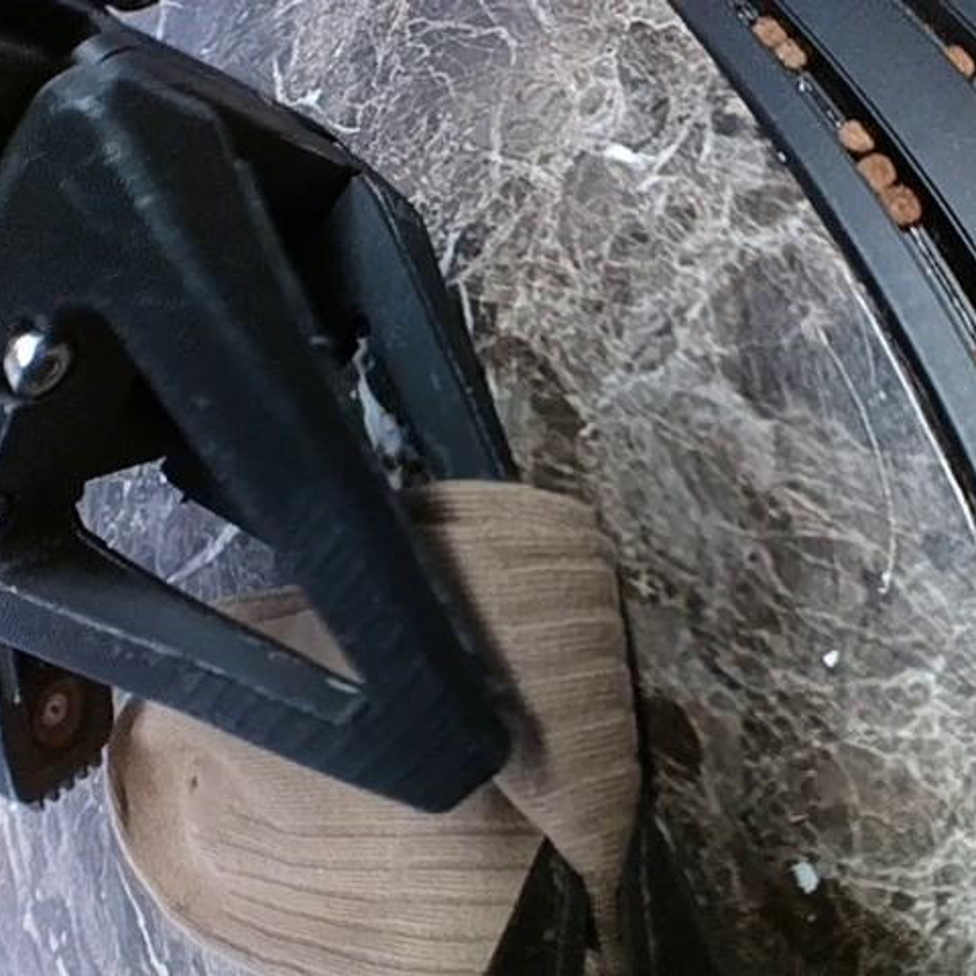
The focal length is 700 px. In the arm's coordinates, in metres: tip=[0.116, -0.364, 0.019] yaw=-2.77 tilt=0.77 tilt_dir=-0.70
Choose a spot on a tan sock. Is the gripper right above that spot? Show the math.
Tan sock: pixel (295, 873)
Where the gripper would land: (640, 833)
Error right in the image: about -0.072 m
Error up in the image: about -0.018 m
Image right, in the arm's axes = (cos(yaw), sin(yaw)) = (cos(-2.77), sin(-2.77)) = (-0.932, -0.363)
Image up, in the arm's axes = (-sin(yaw), cos(yaw)) = (0.363, -0.932)
Move = error right * image right + error up * image up = -0.072 * (-0.932, -0.363) + (-0.018) * (0.363, -0.932) = (0.061, 0.043) m
Goal = tip + move = (0.116, -0.364) + (0.061, 0.043) = (0.177, -0.321) m
Distance to move = sqrt(0.061^2 + 0.043^2) = 0.075 m
Lined up (within 0.02 m)? 0.075 >= 0.02, so no
